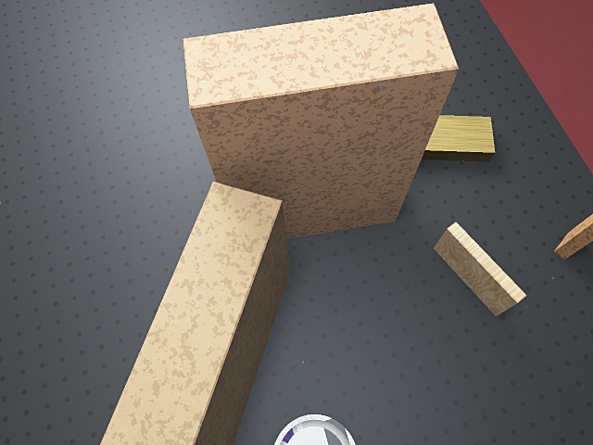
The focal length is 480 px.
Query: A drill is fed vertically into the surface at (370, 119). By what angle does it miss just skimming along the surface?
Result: 0°.
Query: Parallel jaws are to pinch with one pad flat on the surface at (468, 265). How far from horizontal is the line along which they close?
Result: 0°.
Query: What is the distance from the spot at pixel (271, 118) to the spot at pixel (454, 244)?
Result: 0.171 m.
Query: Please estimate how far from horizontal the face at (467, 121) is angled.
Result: 0°.
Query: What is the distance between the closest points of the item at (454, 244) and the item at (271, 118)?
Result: 0.035 m.
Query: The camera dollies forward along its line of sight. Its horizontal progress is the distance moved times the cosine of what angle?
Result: 67°.
